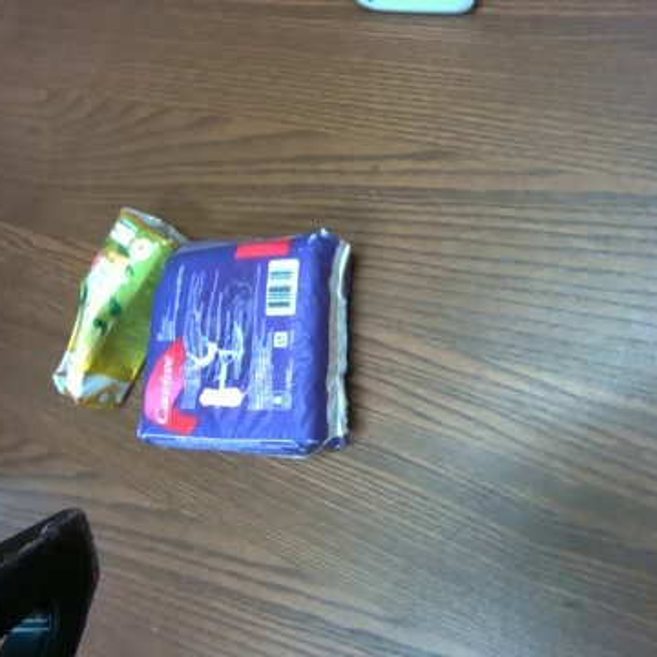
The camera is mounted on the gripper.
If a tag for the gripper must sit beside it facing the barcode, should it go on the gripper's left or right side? Left.
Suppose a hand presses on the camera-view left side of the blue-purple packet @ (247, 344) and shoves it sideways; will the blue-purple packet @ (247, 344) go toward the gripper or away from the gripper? Toward the gripper.
